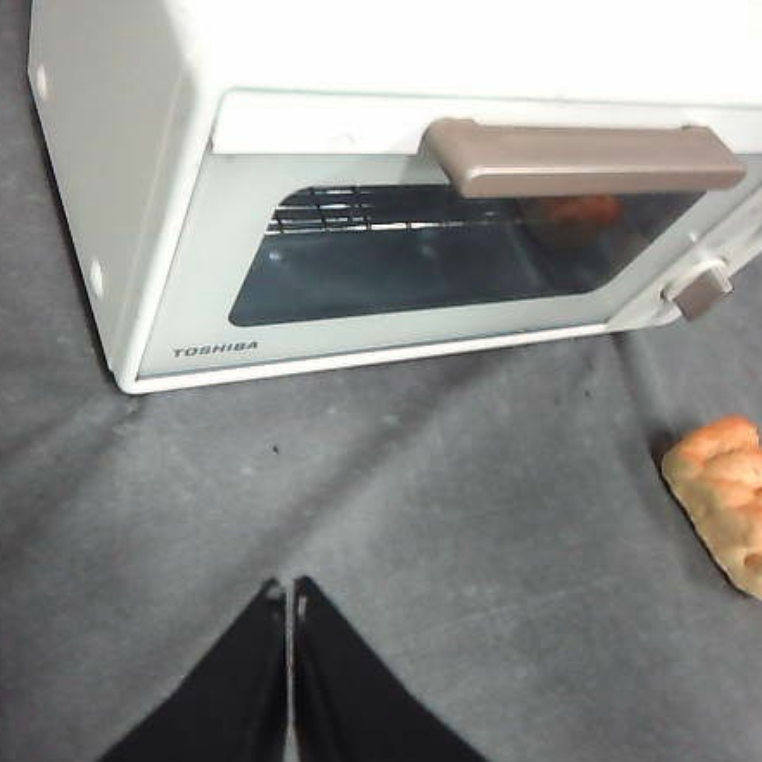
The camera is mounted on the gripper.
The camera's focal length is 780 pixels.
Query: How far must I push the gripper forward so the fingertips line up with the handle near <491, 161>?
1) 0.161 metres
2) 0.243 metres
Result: 1) 0.161 metres
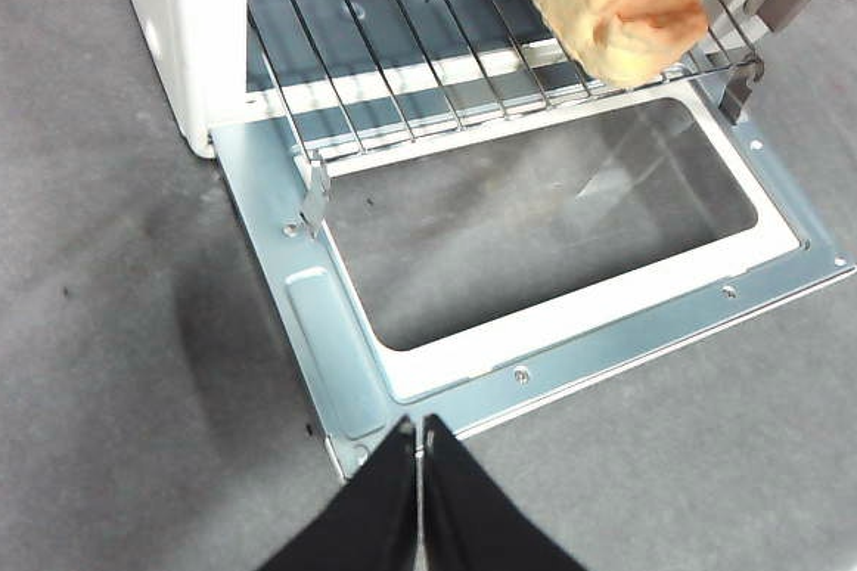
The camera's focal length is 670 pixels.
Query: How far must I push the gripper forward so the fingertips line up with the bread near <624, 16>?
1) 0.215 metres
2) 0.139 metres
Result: 1) 0.215 metres
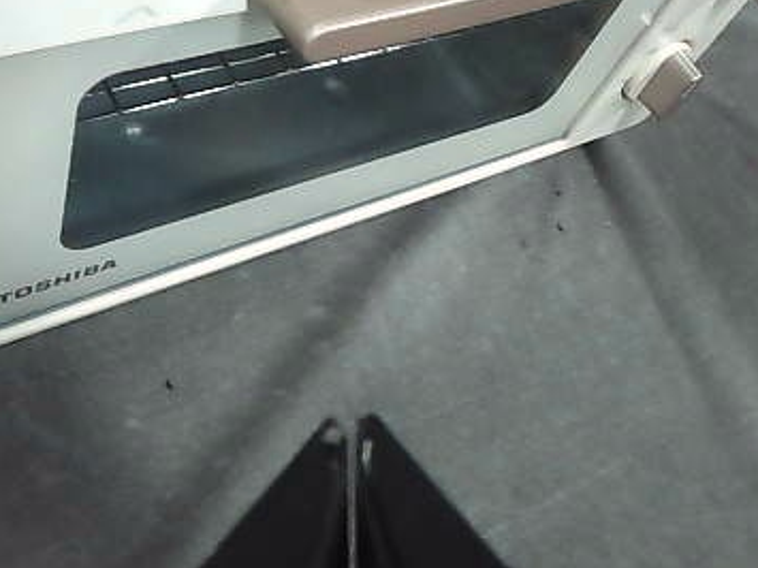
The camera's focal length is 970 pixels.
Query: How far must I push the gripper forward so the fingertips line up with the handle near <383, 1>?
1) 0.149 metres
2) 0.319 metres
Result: 1) 0.149 metres
